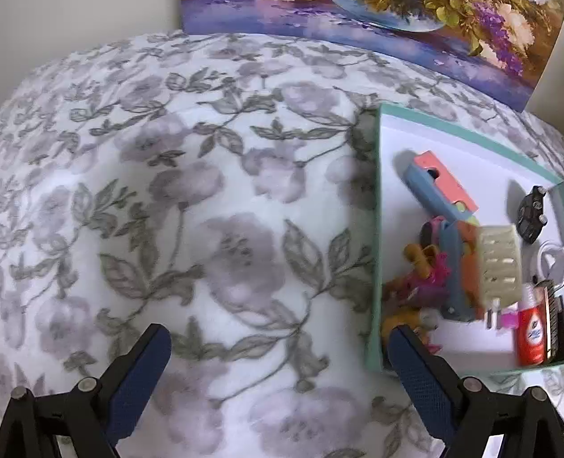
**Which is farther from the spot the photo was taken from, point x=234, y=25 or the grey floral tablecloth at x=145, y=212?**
That would be point x=234, y=25.

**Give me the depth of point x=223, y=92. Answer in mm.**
Roughly 277 millimetres from the viewpoint.

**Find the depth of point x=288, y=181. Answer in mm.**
I'd say 227 millimetres.

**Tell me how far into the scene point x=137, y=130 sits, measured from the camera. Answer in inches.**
I'd say 9.4 inches.

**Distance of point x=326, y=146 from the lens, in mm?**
245 millimetres.

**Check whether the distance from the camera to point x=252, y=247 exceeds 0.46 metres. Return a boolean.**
False

